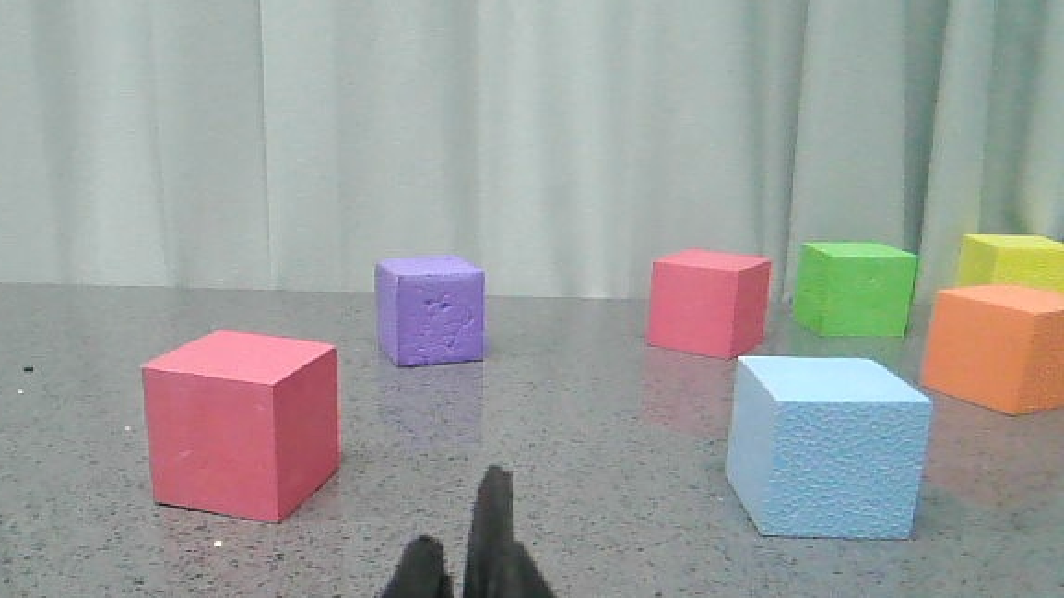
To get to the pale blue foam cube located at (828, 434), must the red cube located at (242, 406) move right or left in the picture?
right
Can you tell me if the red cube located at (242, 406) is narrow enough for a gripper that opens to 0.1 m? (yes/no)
yes
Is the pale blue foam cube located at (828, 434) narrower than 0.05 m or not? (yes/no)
no
